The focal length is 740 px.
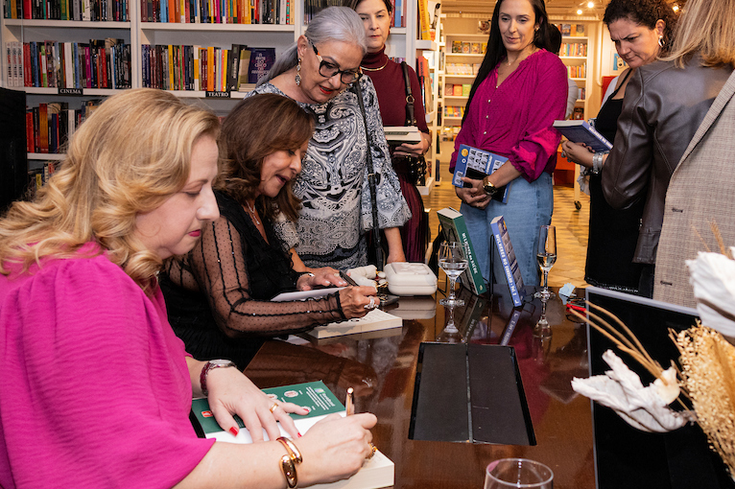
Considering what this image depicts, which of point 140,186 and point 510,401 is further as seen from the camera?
point 510,401

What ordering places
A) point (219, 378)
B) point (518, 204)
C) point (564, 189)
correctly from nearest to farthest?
1. point (219, 378)
2. point (518, 204)
3. point (564, 189)

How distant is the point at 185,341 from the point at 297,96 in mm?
1066

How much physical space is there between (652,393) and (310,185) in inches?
74.4

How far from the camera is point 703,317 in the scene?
672mm

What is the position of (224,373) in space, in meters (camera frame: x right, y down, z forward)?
(-0.27, 0.25, 1.44)

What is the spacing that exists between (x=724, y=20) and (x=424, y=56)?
3.01 metres

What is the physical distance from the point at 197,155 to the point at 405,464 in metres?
0.61

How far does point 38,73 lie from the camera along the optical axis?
15.4 ft

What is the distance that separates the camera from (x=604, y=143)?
112 inches

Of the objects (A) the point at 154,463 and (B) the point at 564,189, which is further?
(B) the point at 564,189

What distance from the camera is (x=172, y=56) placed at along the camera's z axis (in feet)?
15.2

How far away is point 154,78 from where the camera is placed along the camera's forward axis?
4644 mm

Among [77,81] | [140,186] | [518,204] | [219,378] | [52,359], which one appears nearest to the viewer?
[52,359]

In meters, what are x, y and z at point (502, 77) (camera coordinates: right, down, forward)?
(0.63, -0.78, 3.36)

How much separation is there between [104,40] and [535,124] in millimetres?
2910

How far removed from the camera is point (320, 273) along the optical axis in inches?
87.4

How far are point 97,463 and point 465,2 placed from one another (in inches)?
577

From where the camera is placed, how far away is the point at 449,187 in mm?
12742

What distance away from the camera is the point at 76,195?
119 centimetres

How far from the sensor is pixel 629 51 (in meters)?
3.03

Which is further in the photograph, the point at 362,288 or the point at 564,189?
the point at 564,189

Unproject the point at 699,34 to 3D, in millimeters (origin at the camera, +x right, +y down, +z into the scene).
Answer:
(944, -599, 2027)
